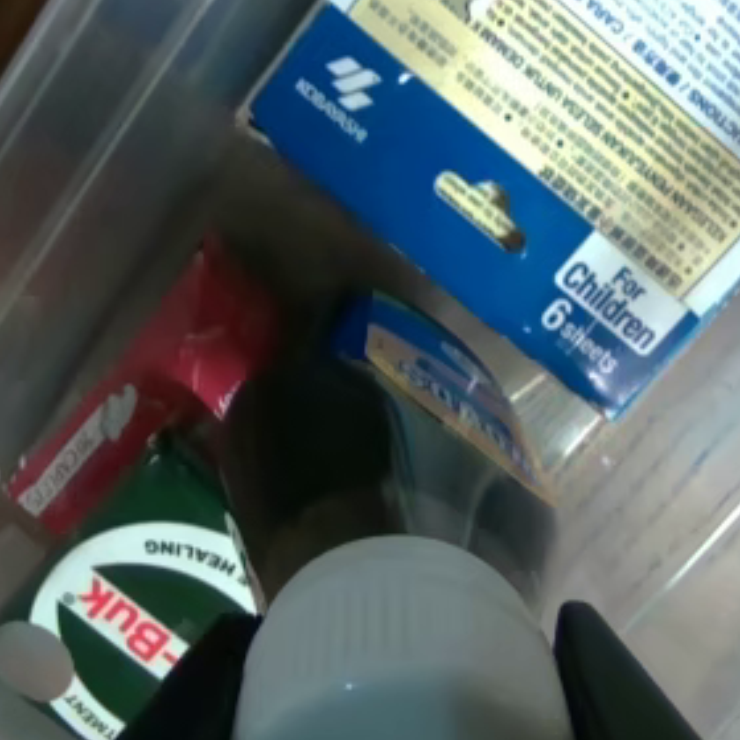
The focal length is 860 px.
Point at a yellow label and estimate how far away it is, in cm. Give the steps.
Pixel: (564, 101)
Endpoints: (515, 156), (608, 48)
Span in pixels = √((608 − 515)² + (156 − 48)²) = 143 px
True span ≈ 2.7 cm
Distance from the camera = focal length × true span / span in pixels = 860 × 2.7 / 143 = 16.2 cm
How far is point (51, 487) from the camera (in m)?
0.18
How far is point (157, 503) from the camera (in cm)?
15.5
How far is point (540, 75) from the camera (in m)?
0.17
